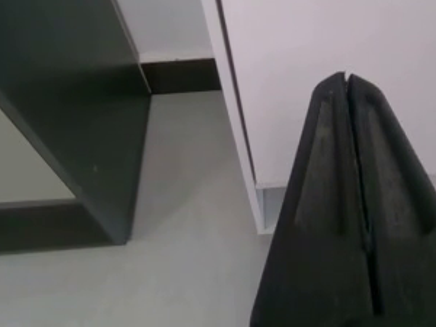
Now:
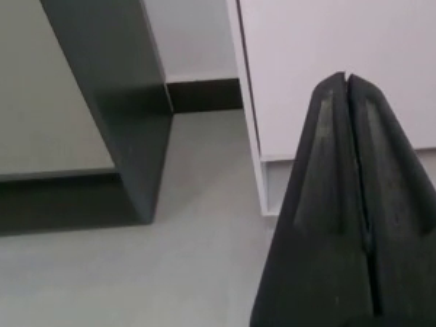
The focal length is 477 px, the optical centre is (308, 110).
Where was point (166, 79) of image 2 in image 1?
[140, 58]
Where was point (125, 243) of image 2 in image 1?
[99, 265]
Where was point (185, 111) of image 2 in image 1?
[166, 92]
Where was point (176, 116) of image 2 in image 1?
[155, 98]
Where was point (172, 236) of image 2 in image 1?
[153, 256]
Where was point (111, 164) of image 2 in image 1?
[71, 194]
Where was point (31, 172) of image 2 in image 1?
out of view
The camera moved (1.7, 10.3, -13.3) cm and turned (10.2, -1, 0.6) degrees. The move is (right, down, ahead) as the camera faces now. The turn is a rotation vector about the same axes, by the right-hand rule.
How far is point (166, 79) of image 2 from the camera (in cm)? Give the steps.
In image 1: (140, 58)
Lens distortion: small
Without the rotation = (140, 58) rotated by (-10.2, 1, -0.6) degrees = (150, 145)
Parallax in y = 145 - 79 = 66 px
Pixels from centre = 145 - 110 = 35 px
Depth = (focal length * move down - pixels from centre * move ahead) / parallax = (477 * 10.3 - 35 * (-13.3)) / 66 = (4913.1 - (-465.5)) / 66 = 5378.6 / 66 = 81.5 cm
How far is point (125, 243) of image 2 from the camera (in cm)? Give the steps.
In image 1: (99, 265)
Lens distortion: small
Without the rotation = (99, 265) rotated by (-10.2, 1, -0.6) degrees = (95, 366)
Parallax in y = 366 - 243 = 123 px
Pixels from centre = 366 - 110 = 256 px
Depth = (focal length * move down - pixels from centre * move ahead) / parallax = (477 * 10.3 - 256 * (-13.3)) / 123 = (4913.1 - (-3404.8)) / 123 = 8317.9 / 123 = 67.6 cm
